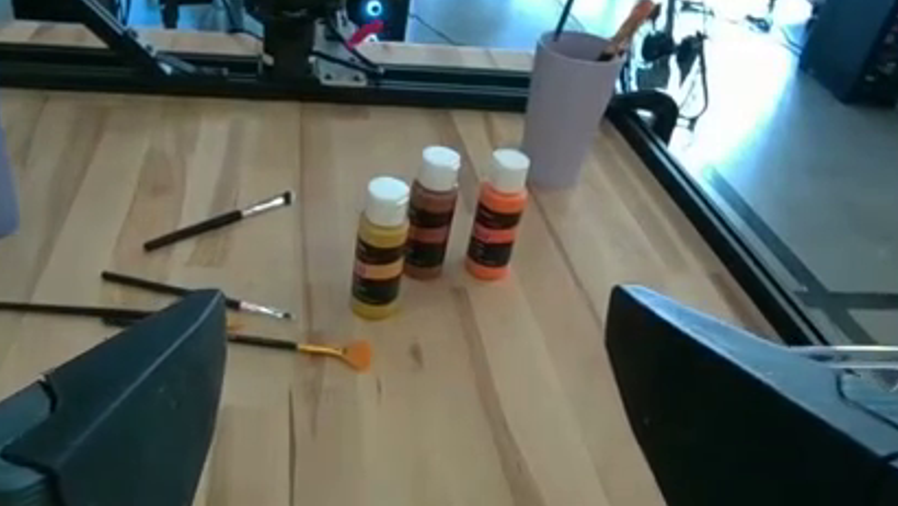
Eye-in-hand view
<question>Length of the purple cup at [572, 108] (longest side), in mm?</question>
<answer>143 millimeters.</answer>
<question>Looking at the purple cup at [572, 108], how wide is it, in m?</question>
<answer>0.07 meters.</answer>
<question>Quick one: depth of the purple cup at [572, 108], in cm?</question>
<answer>62 centimeters.</answer>
